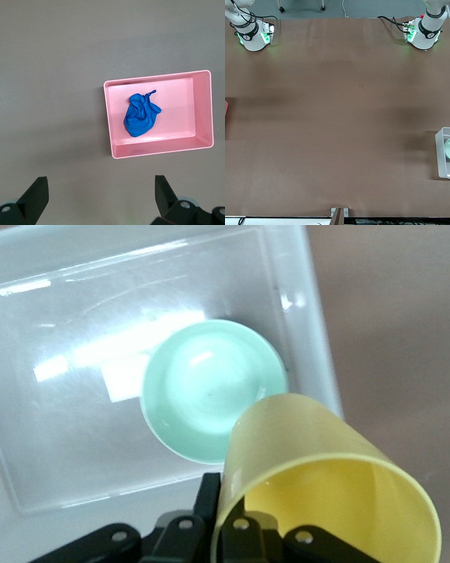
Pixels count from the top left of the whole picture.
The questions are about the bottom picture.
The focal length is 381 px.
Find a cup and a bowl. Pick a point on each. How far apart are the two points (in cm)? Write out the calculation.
Cup: at (332, 491), depth ≈ 18.7 cm
Bowl: at (209, 387), depth ≈ 35.1 cm
Difference across the image ≈ 8.8 cm
Depth difference = 35.1 - 18.7 = 16.4 cm
Distance = sqrt(difference across the image^2 + depth difference^2) = sqrt(8.8^2 + 16.4^2) = 18.6 cm
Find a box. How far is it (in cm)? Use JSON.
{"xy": [315, 329], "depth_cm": 26.7}
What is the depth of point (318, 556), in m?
0.101
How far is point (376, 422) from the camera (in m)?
0.361
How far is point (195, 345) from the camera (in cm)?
34.5
